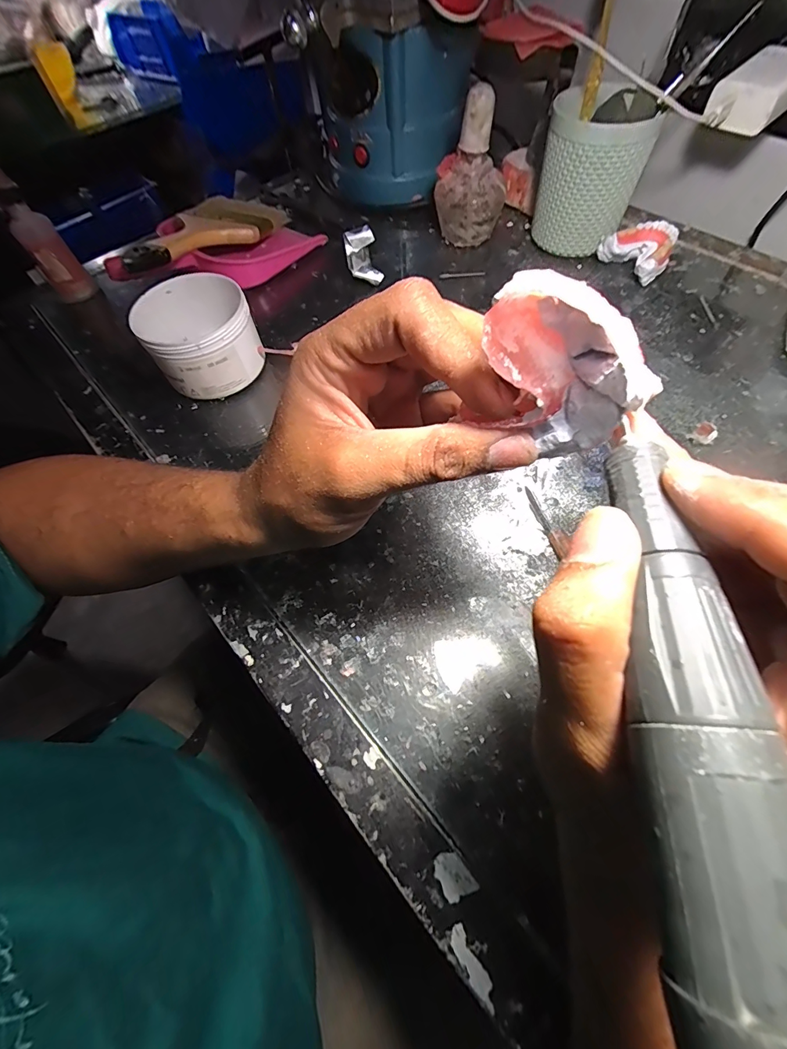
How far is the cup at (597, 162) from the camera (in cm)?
40.0
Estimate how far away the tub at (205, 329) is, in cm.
35.4
